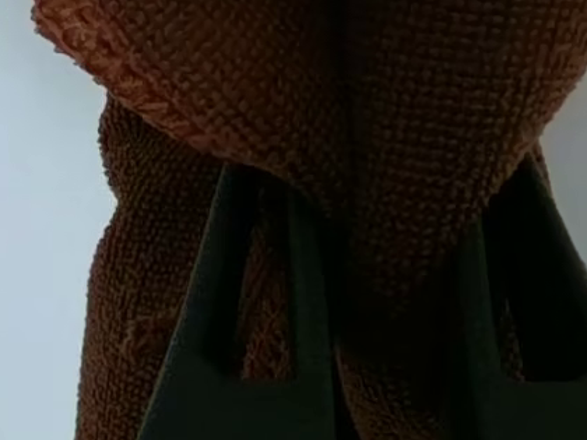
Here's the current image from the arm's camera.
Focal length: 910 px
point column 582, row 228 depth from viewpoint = 0.267 meters
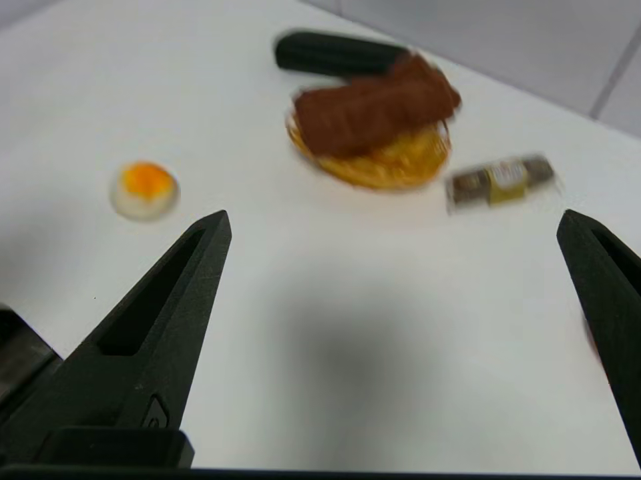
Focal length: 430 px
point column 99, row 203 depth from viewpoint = 0.504 meters
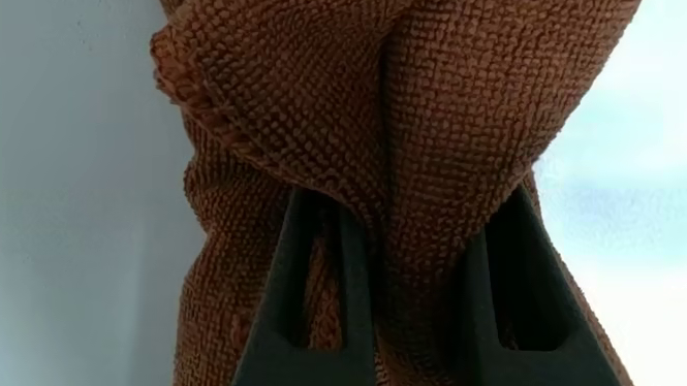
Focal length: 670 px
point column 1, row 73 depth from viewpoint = 0.133 meters
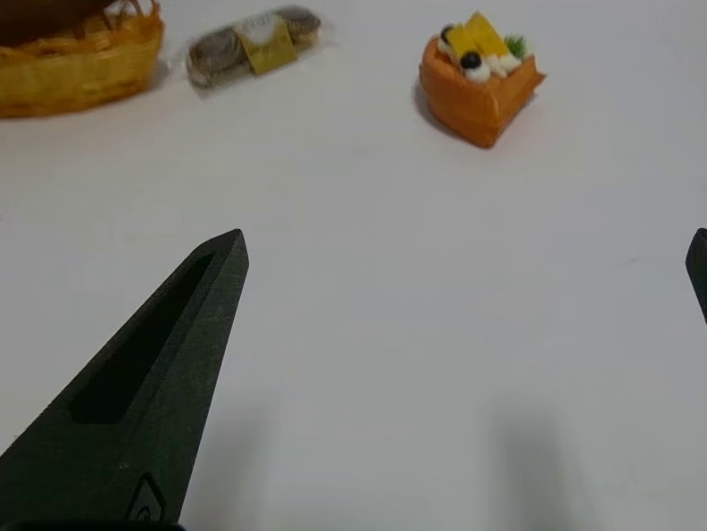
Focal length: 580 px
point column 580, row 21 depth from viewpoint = 0.504 meters
